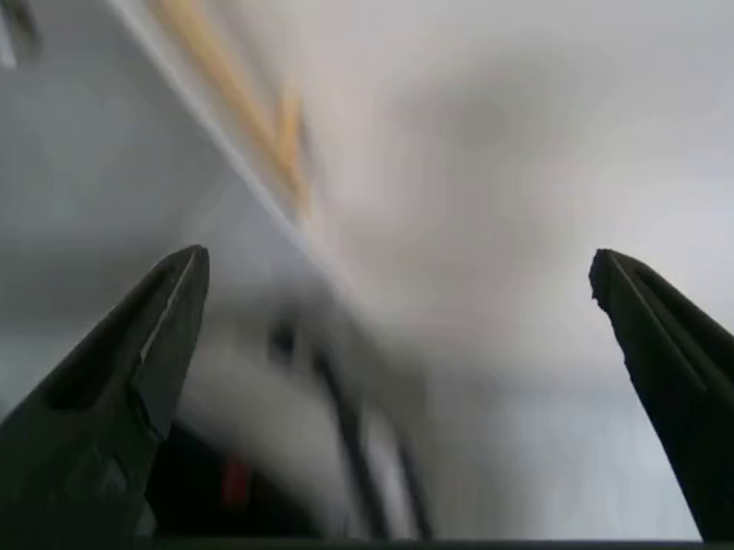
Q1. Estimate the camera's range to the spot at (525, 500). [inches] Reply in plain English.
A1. That's 25.1 inches.

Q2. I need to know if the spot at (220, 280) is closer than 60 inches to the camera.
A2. yes

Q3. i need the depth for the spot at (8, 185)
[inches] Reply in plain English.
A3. About 26.6 inches.

